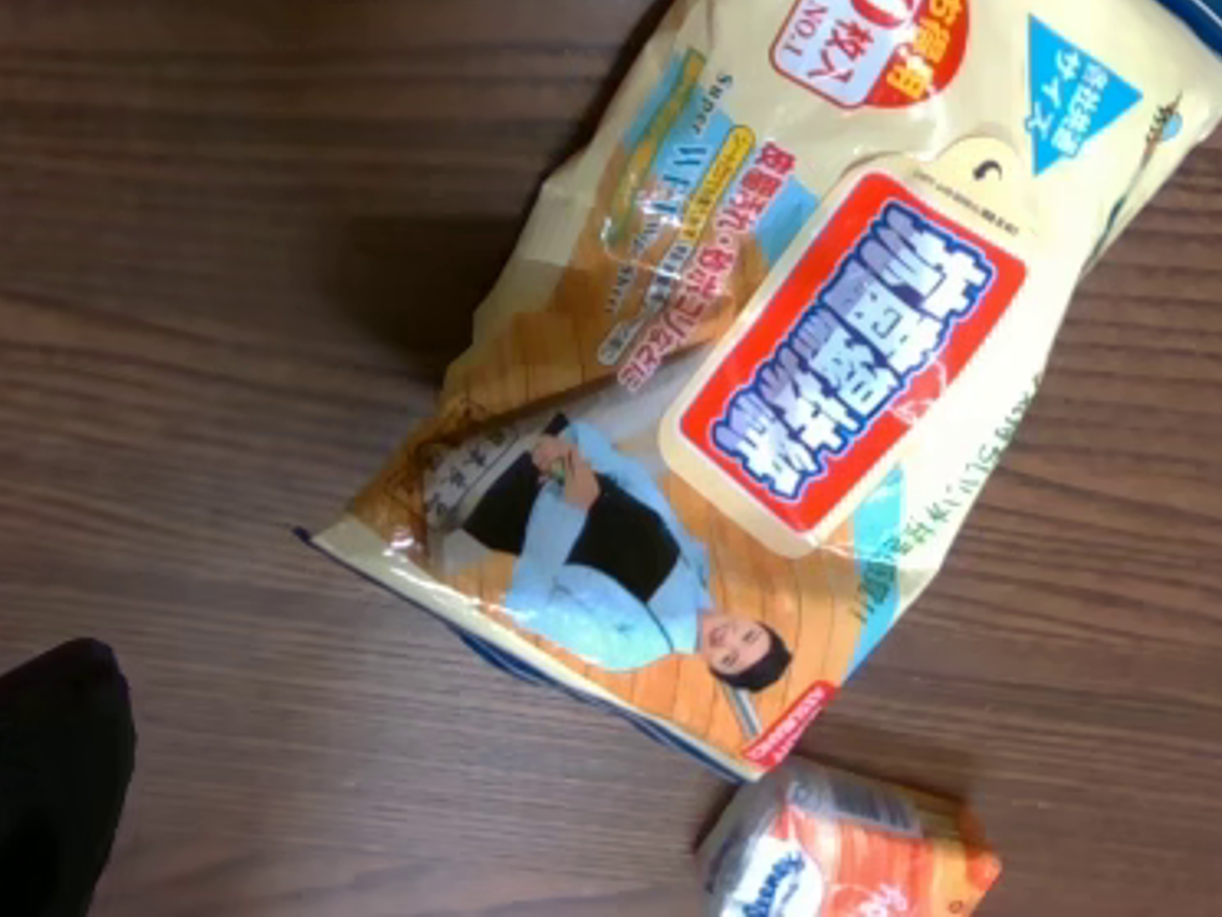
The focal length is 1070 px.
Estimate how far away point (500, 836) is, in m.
0.317
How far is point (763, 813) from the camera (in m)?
0.295
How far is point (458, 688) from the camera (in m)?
0.296
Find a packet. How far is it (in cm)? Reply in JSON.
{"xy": [944, 64], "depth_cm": 20.5}
